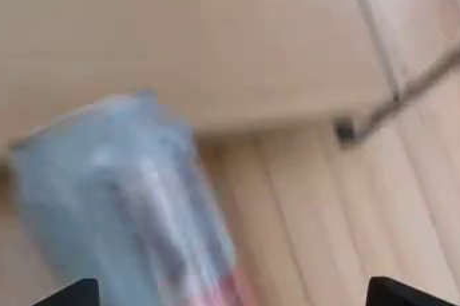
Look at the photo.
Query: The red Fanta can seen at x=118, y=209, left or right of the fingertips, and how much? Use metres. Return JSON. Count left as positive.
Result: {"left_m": 0.035}
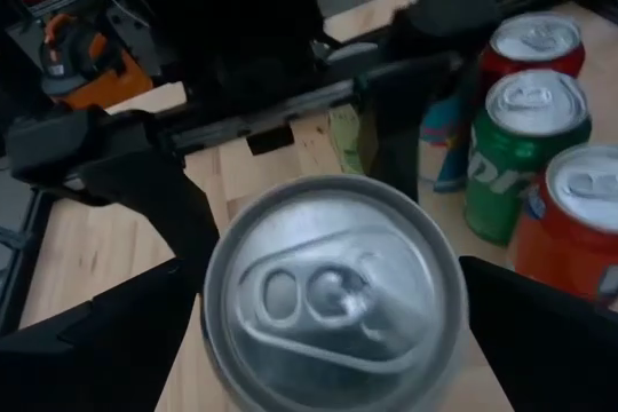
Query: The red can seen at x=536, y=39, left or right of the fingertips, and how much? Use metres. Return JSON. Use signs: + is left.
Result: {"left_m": -0.152}
